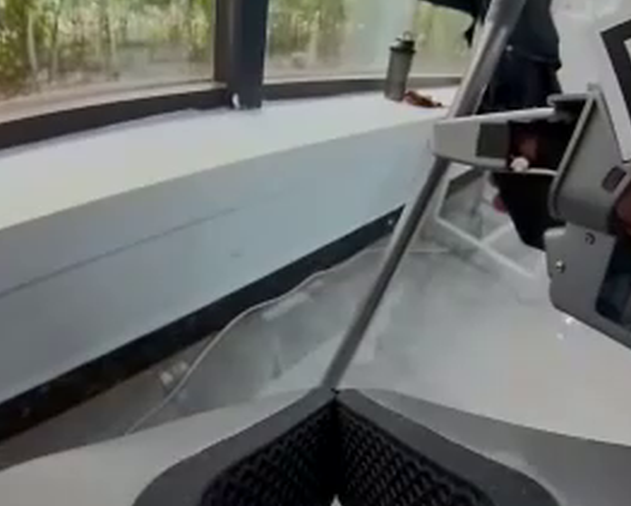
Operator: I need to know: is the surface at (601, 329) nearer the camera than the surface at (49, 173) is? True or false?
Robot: true
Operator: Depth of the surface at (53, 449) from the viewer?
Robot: about 0.504m
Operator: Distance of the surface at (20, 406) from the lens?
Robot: about 0.486m
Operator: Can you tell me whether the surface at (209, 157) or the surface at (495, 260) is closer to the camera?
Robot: the surface at (209, 157)
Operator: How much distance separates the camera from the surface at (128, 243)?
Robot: about 0.511m
